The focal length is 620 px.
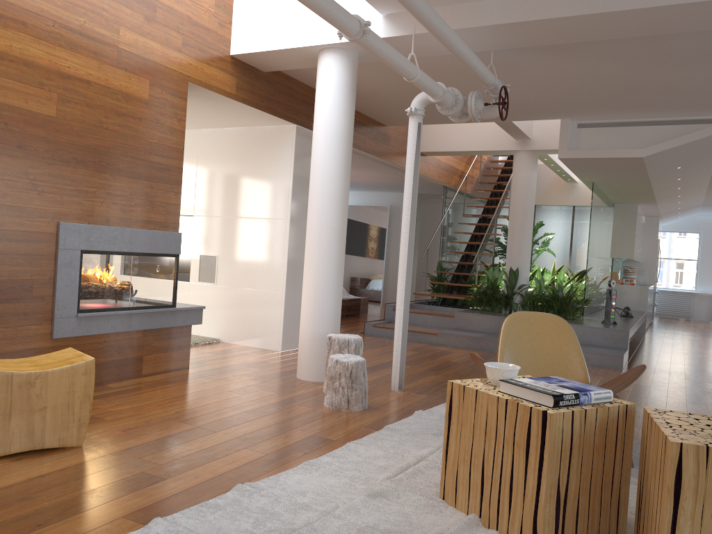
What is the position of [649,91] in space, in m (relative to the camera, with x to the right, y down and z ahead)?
(2.70, -1.62, 5.68)

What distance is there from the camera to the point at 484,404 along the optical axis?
2413 mm

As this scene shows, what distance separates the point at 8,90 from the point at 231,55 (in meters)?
2.07

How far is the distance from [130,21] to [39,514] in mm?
3310

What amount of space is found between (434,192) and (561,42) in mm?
7824

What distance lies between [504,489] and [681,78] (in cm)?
442

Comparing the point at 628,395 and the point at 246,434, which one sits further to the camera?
the point at 628,395

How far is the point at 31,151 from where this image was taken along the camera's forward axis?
369 cm

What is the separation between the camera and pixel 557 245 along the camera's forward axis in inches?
483

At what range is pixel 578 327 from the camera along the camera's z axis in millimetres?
7326

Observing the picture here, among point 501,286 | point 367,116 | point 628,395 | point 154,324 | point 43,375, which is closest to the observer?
point 43,375

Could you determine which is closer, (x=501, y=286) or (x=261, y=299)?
(x=261, y=299)

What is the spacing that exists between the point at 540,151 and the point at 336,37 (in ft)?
14.5

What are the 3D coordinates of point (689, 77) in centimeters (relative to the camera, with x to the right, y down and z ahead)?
(281, -160, 520)

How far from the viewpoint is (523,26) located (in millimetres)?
4130

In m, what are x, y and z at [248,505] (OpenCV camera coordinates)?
(-0.42, 0.94, 2.44)

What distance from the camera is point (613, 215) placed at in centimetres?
1118

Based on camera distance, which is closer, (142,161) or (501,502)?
(501,502)

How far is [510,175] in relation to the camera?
11.3 meters

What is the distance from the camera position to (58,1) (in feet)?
12.4

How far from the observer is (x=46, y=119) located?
148 inches

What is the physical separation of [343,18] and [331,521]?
2405 millimetres

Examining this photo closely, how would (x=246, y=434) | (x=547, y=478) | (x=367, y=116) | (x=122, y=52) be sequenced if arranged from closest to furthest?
(x=547, y=478), (x=246, y=434), (x=122, y=52), (x=367, y=116)
